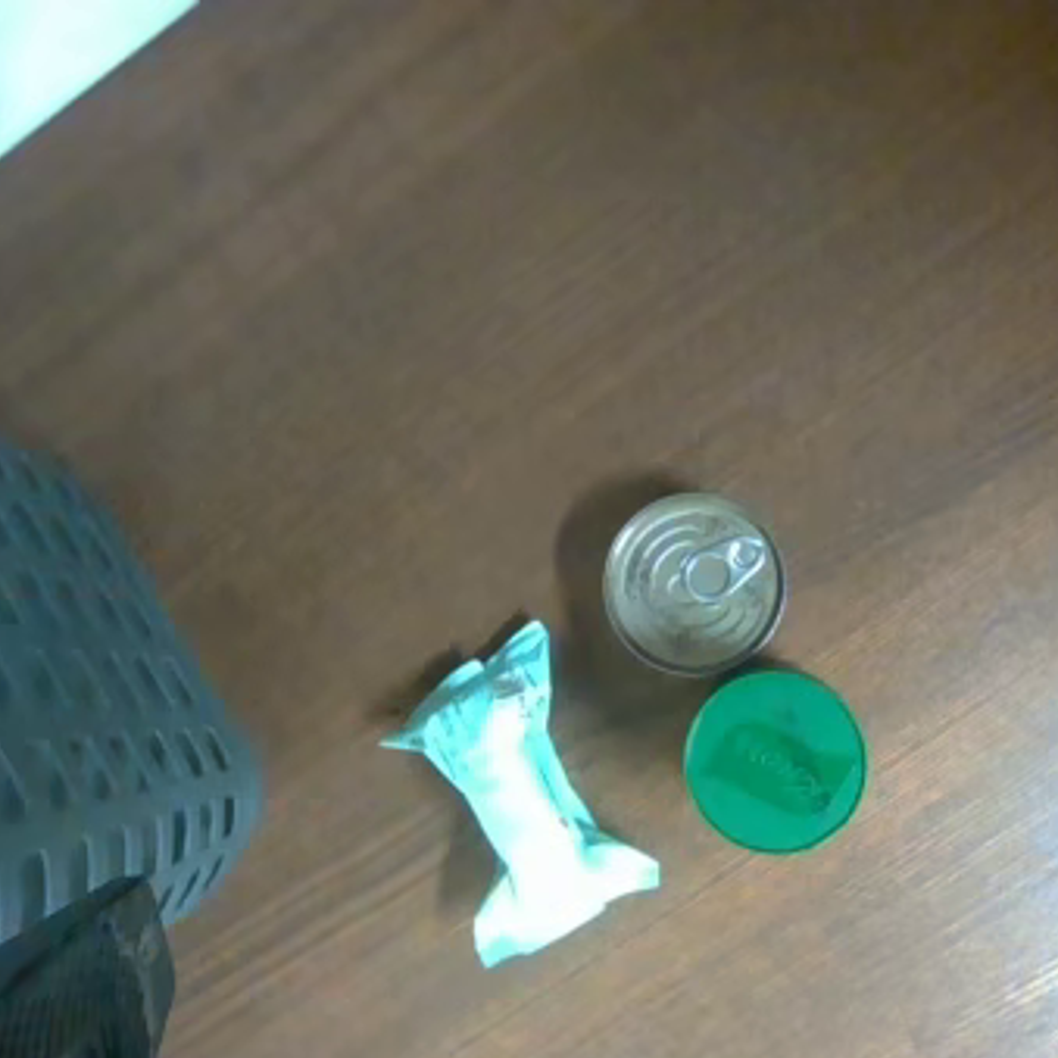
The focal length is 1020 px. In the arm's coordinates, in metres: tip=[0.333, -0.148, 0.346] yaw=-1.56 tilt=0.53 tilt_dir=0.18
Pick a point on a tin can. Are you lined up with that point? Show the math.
Tin can: at (694, 582)
Spot straight below the gripper: (720, 725)
Error right in the picture: about -0.011 m
Error up in the picture: about 0.055 m
Picture right, in the arm's axes = (cos(yaw), sin(yaw)) = (cos(-1.56), sin(-1.56)) = (0.011, -1.000)
Picture up, in the arm's axes = (-sin(yaw), cos(yaw)) = (1.000, 0.011)
Move = error right * picture right + error up * picture up = -0.011 * (0.011, -1.000) + 0.055 * (1.000, 0.011) = (0.055, 0.012) m
Goal = tip + move = (0.333, -0.148) + (0.055, 0.012) = (0.388, -0.136) m
Distance to move = sqrt(0.055^2 + 0.012^2) = 0.056 m
Lined up (within 0.02 m)? 0.056 >= 0.02, so no
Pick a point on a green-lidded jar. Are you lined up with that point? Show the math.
Green-lidded jar: at (778, 759)
Spot straight below the gripper: (720, 725)
Error right in the picture: about 0.021 m
Error up in the picture: about -0.012 m
Picture right, in the arm's axes = (cos(yaw), sin(yaw)) = (cos(-1.56), sin(-1.56)) = (0.011, -1.000)
Picture up, in the arm's axes = (-sin(yaw), cos(yaw)) = (1.000, 0.011)
Move = error right * picture right + error up * picture up = 0.021 * (0.011, -1.000) + (-0.012) * (1.000, 0.011) = (-0.012, -0.021) m
Goal = tip + move = (0.333, -0.148) + (-0.012, -0.021) = (0.321, -0.169) m
Distance to move = sqrt((-0.012)^2 + (-0.021)^2) = 0.024 m
Lined up (within 0.02 m)? 0.024 >= 0.02, so no
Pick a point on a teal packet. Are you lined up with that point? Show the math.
Teal packet: at (479, 734)
Spot straight below the gripper: (720, 725)
Error right in the picture: about -0.101 m
Error up in the picture: about -0.009 m
Picture right, in the arm's axes = (cos(yaw), sin(yaw)) = (cos(-1.56), sin(-1.56)) = (0.011, -1.000)
Picture up, in the arm's axes = (-sin(yaw), cos(yaw)) = (1.000, 0.011)
Move = error right * picture right + error up * picture up = -0.101 * (0.011, -1.000) + (-0.009) * (1.000, 0.011) = (-0.010, 0.101) m
Goal = tip + move = (0.333, -0.148) + (-0.010, 0.101) = (0.323, -0.047) m
Distance to move = sqrt((-0.010)^2 + 0.101^2) = 0.101 m
Lined up (within 0.02 m)? 0.101 >= 0.02, so no
